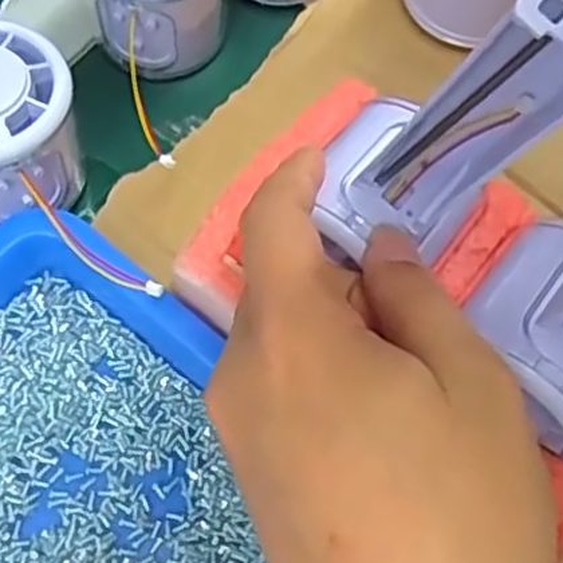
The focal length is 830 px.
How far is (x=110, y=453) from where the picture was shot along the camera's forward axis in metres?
0.28

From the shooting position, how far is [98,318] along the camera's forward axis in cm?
29.6

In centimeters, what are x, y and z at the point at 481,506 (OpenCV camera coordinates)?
(4.1, 4.6, 17.4)

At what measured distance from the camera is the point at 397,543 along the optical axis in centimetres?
17.1

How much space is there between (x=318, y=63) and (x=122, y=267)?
127mm

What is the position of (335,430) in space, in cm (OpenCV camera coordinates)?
(1.2, 3.2, 18.2)

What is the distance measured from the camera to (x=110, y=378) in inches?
11.48

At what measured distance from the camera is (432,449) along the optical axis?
17.7 cm

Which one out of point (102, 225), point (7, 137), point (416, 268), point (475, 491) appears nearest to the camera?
point (475, 491)

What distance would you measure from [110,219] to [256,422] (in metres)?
0.15

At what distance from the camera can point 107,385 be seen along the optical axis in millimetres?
291

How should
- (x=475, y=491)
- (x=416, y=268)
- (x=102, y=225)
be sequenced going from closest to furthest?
1. (x=475, y=491)
2. (x=416, y=268)
3. (x=102, y=225)

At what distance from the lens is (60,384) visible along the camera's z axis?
286 millimetres

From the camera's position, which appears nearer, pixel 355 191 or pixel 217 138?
pixel 355 191

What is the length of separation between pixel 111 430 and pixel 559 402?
5.75 inches

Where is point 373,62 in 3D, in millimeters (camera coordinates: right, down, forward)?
(38, -92, 348)

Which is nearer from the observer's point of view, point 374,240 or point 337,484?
point 337,484

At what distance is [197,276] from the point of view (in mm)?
263

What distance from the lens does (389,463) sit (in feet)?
0.58

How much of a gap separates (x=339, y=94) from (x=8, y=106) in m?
0.11

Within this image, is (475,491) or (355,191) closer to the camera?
(475,491)

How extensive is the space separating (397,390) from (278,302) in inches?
1.39

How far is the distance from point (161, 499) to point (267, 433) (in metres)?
0.10
